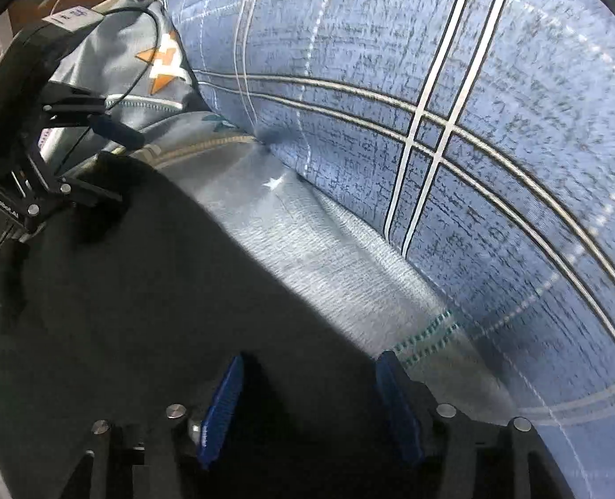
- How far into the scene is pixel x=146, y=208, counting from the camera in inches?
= 7.0
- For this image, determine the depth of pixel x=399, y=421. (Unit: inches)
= 3.1
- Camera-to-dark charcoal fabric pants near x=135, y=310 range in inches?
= 5.2
